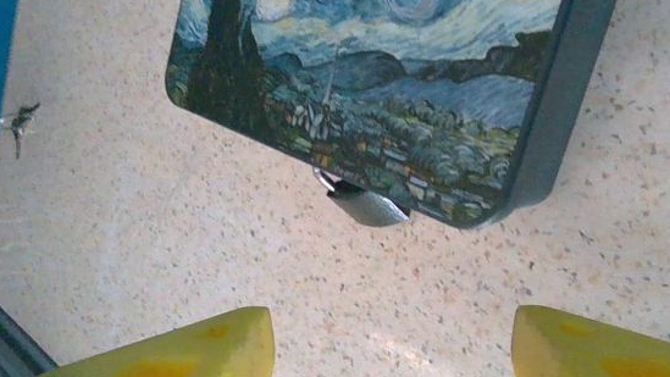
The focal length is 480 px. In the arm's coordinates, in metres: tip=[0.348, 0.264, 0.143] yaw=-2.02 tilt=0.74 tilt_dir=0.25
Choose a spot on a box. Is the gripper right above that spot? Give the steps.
Box: pixel (396, 14)
Spot straight below the gripper: (546, 254)
Gap right in the image ≈ -0.029 m
Gap up in the image ≈ 0.087 m
Image right, in the arm's axes = (cos(yaw), sin(yaw)) = (cos(-2.02), sin(-2.02)) = (-0.434, -0.901)
Image up, in the arm's axes = (-sin(yaw), cos(yaw)) = (0.901, -0.434)
Move = gap right × image right + gap up × image up = -0.029 × (-0.434, -0.901) + 0.087 × (0.901, -0.434) = (0.091, -0.012) m
New position = tip + move = (0.348, 0.264) + (0.091, -0.012) = (0.439, 0.252) m
Length of the move = √(0.091² + (-0.012)²) = 0.092 m
Lined up (within 0.02 m)? 0.092 ≥ 0.02, so no
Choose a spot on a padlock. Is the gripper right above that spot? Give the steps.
Padlock: pixel (365, 205)
Spot straight below the gripper: (546, 254)
Gap right in the image ≈ -0.077 m
Gap up in the image ≈ 0.021 m
Image right, in the arm's axes = (cos(yaw), sin(yaw)) = (cos(-2.02), sin(-2.02)) = (-0.434, -0.901)
Image up, in the arm's axes = (-sin(yaw), cos(yaw)) = (0.901, -0.434)
Move = gap right × image right + gap up × image up = -0.077 × (-0.434, -0.901) + 0.021 × (0.901, -0.434) = (0.052, 0.060) m
New position = tip + move = (0.348, 0.264) + (0.052, 0.060) = (0.400, 0.324) m
Length of the move = √(0.052² + 0.060²) = 0.079 m
Lined up (within 0.02 m)? 0.079 ≥ 0.02, so no
